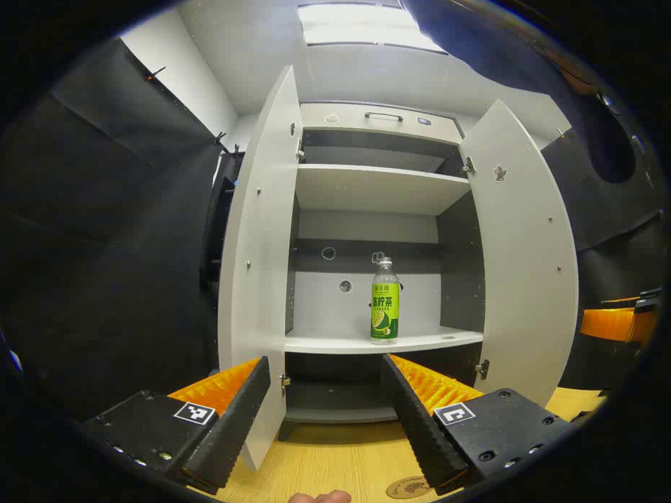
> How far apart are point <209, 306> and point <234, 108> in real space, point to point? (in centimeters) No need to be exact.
Straight line: 212cm.
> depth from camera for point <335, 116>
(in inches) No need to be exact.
Estimated at 22in.
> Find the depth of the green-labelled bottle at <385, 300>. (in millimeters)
Looks like 453mm.
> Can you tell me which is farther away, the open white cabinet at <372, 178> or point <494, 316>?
The open white cabinet at <372, 178>, it's more distant.
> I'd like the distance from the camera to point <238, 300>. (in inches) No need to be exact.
Roughly 7in.
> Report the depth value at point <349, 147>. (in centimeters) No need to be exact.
The depth is 63cm.
